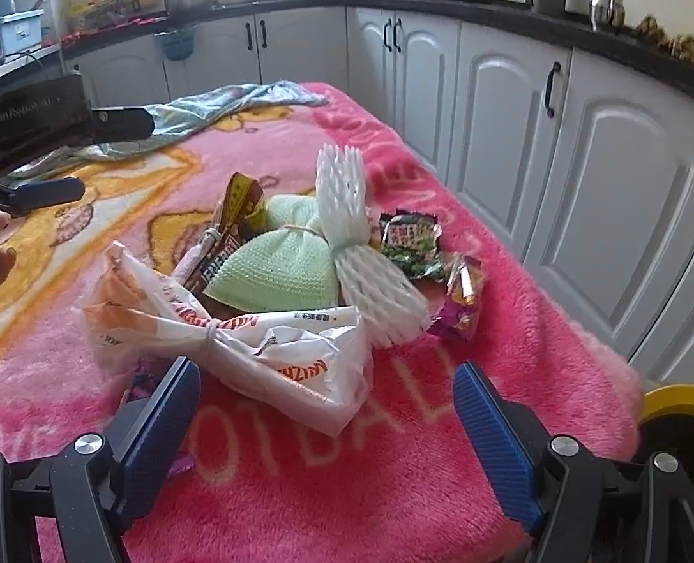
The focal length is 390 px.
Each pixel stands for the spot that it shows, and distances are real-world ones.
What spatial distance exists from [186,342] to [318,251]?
0.351 feet

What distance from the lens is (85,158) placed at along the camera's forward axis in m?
0.478

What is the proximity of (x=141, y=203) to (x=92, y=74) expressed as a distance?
1.413 m

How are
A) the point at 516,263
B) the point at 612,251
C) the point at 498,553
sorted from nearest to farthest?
the point at 498,553
the point at 516,263
the point at 612,251

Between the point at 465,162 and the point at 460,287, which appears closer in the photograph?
the point at 460,287

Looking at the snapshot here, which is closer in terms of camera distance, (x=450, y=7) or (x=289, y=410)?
(x=289, y=410)

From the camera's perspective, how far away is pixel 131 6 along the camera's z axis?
1427 millimetres

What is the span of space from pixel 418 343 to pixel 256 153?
1.076 feet

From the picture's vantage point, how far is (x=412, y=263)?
11.44 inches

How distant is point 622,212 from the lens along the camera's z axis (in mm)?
622

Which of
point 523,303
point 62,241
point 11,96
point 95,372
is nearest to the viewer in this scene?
point 11,96

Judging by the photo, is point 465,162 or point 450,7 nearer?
point 450,7

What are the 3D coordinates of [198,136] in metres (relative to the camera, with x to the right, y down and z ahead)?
(-0.218, -0.212, 0.518)

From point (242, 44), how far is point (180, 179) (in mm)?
1344

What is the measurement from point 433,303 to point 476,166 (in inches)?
35.87

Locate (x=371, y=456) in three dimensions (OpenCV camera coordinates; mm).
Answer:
(13, 91, 190)

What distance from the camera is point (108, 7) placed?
1.292m

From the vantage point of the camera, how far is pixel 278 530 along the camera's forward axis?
0.518 ft

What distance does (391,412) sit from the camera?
0.686ft

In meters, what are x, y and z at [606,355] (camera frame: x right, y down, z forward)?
(0.188, 0.055, 0.234)

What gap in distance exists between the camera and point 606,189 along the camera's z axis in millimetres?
646

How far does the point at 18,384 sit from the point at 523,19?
40.09 inches

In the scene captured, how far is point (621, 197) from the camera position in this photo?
0.614 metres
